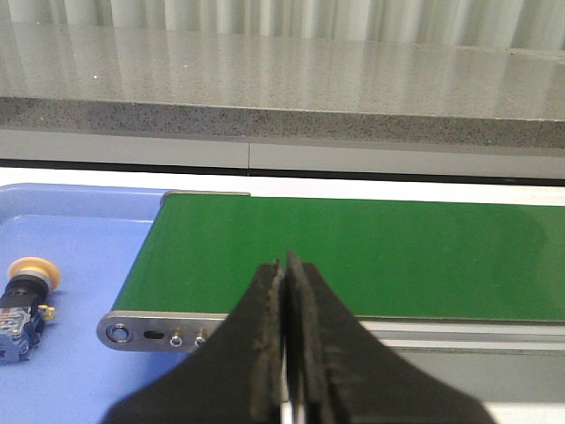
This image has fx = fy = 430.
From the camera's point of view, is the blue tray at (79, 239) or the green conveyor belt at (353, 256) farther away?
The blue tray.
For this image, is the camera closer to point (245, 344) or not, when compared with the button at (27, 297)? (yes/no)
Yes.
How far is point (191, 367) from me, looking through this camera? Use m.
0.068 m.
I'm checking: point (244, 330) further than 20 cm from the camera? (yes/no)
No.
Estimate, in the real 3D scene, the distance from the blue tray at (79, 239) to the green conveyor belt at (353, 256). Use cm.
28.5 cm.
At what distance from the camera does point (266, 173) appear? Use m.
0.613 m.
